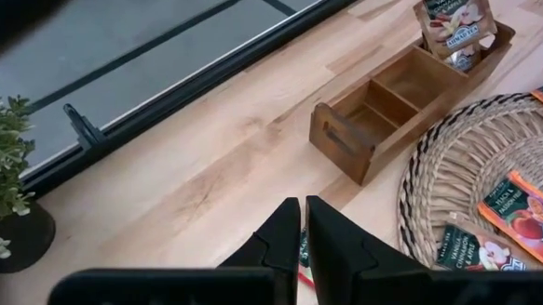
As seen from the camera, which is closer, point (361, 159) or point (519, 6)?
point (361, 159)

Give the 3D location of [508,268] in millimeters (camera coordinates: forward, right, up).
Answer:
(252, 204, -100)

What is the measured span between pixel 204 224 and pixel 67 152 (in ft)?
0.575

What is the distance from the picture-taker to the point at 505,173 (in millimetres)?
301

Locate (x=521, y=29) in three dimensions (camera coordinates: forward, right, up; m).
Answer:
(0.425, 0.356, 0.176)

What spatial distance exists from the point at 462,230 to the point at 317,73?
247mm

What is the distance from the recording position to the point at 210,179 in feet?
1.070

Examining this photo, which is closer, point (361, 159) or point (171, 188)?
point (361, 159)

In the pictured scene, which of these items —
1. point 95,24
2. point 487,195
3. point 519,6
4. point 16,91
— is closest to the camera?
point 487,195

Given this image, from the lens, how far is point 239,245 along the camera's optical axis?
285mm

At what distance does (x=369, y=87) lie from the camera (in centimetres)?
33.2

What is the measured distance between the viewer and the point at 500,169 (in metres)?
0.303

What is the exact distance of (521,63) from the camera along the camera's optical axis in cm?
38.8

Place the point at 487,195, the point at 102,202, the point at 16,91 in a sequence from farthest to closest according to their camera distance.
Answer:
1. the point at 16,91
2. the point at 102,202
3. the point at 487,195

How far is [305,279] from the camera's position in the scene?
0.263 meters

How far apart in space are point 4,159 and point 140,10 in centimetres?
217.7

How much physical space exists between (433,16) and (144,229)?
1.250ft

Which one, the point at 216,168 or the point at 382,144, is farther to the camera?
the point at 216,168

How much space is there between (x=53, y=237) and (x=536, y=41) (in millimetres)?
639

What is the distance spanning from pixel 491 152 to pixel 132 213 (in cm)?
38.3

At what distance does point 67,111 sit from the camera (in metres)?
0.339

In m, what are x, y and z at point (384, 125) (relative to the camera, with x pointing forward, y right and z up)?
(0.334, 0.125, 0.029)

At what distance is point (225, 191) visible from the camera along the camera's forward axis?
318 millimetres
